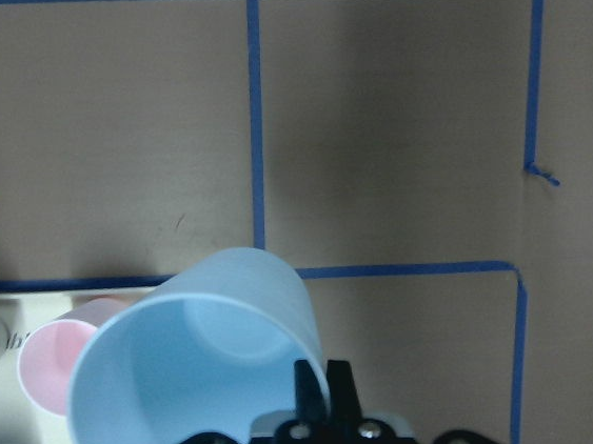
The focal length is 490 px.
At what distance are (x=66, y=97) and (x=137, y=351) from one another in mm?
311

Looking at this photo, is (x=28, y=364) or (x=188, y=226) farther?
(x=188, y=226)

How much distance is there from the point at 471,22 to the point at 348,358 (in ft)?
1.033

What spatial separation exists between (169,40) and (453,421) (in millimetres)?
432

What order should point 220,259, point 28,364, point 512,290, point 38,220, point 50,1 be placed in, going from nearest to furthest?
point 220,259 → point 28,364 → point 50,1 → point 38,220 → point 512,290

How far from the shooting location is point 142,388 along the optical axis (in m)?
0.169

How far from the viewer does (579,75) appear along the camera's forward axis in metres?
0.424

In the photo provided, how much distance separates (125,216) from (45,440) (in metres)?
0.225

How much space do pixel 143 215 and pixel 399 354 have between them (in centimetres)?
26.5

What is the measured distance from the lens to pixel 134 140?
1.361ft

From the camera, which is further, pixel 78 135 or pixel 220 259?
pixel 78 135

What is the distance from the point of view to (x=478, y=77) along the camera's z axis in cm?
42.0

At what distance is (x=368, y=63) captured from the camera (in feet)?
1.358

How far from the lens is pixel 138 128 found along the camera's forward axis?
414 mm

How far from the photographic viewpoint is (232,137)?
0.418m

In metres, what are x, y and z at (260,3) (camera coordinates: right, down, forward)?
(-0.030, -0.181, 0.402)

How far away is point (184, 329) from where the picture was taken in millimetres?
202

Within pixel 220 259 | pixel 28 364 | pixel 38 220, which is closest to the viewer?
pixel 220 259

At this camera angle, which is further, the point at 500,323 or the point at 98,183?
the point at 500,323

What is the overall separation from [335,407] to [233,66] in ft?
1.113

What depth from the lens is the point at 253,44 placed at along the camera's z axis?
0.407 meters

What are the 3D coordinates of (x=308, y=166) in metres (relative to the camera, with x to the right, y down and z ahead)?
(0.010, -0.048, 0.426)

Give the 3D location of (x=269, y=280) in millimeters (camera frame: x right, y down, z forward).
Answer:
(-9, 20, 167)
